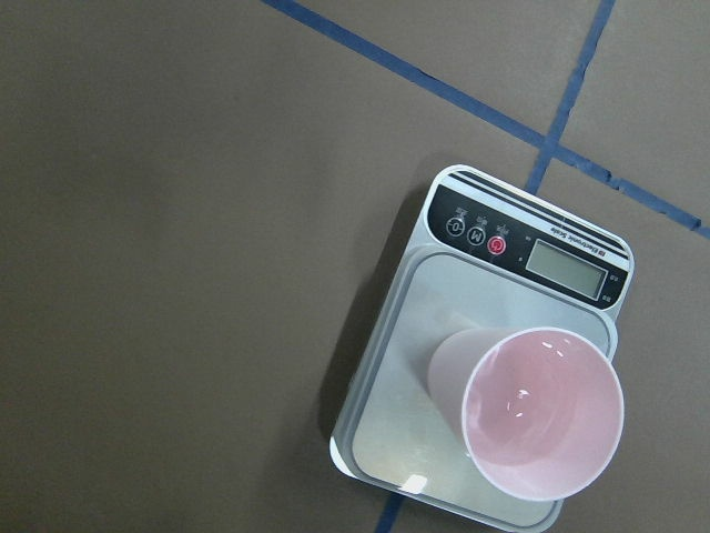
The spot at pixel (x=558, y=144) appears at a camera distance of 353 mm.
The spot at pixel (x=146, y=108) appears at a camera distance of 312 mm.
The estimated depth of the spot at pixel (x=255, y=111) from the camera is 321 mm.
In camera coordinates, the spot at pixel (x=227, y=89) has a depth of 318 mm.
The estimated distance from the spot at pixel (x=102, y=348) to the spot at pixel (x=122, y=358) is 13 mm.
The spot at pixel (x=122, y=358) is at a depth of 311 mm.
The camera sees the spot at pixel (x=102, y=348) at a depth of 310 mm.
